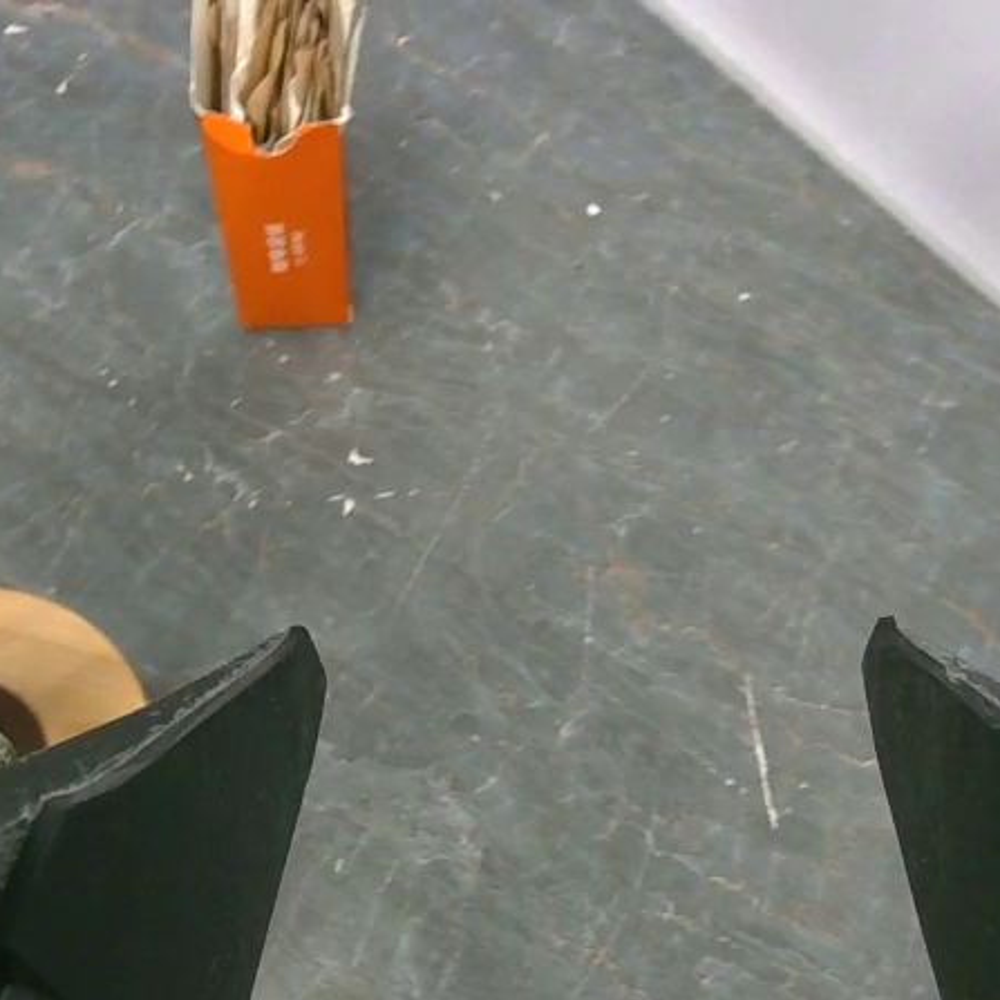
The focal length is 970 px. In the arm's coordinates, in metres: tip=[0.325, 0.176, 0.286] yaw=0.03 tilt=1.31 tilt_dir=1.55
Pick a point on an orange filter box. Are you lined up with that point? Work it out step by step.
Orange filter box: pixel (280, 191)
Spot straight below the gripper: (463, 851)
Gap right in the image ≈ -0.095 m
Gap up in the image ≈ 0.239 m
Image right, in the arm's axes = (cos(yaw), sin(yaw)) = (cos(0.03), sin(0.03)) = (1.000, 0.030)
Image up, in the arm's axes = (-sin(yaw), cos(yaw)) = (-0.030, 1.000)
Move = gap right × image right + gap up × image up = -0.095 × (1.000, 0.030) + 0.239 × (-0.030, 1.000) = (-0.102, 0.236) m
New position = tip + move = (0.325, 0.176) + (-0.102, 0.236) = (0.223, 0.412) m
Distance to move = √((-0.102)² + 0.236²) = 0.257 m
Lined up (within 0.02 m)? 0.257 ≥ 0.02, so no
